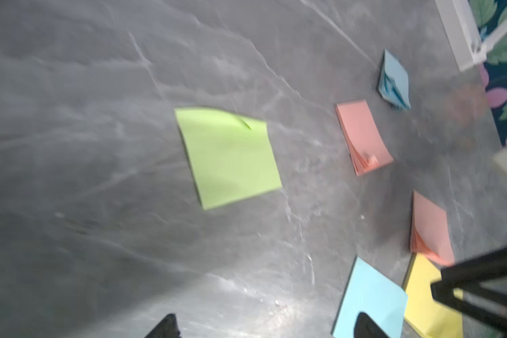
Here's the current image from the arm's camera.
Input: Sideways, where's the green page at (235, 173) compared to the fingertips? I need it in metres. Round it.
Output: Should be 0.03m left.
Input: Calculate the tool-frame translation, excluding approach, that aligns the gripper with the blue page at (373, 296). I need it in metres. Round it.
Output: It's 0.11m right and 0.11m down.
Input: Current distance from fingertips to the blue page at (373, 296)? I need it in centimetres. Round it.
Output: I estimate 19cm.
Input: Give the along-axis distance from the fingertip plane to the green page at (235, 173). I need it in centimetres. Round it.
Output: It's 11cm.
